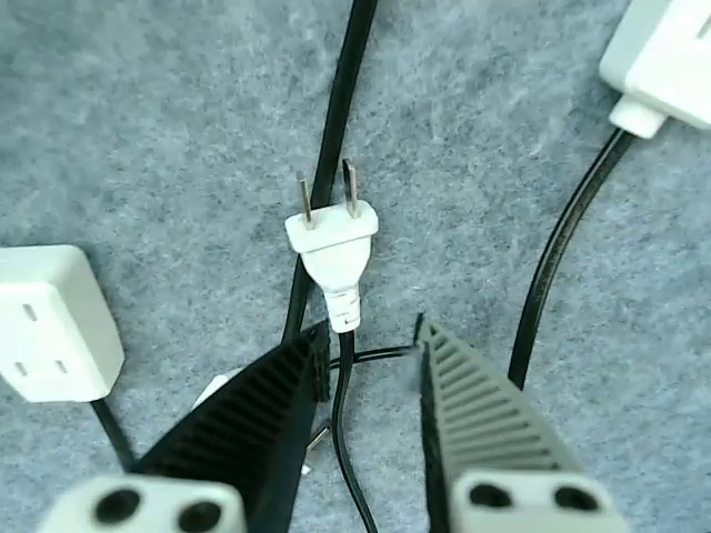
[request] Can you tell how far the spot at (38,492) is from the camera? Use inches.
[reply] about 8.3 inches
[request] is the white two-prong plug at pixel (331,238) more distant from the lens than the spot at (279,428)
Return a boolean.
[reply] true
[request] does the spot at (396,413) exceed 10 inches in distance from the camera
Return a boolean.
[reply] false
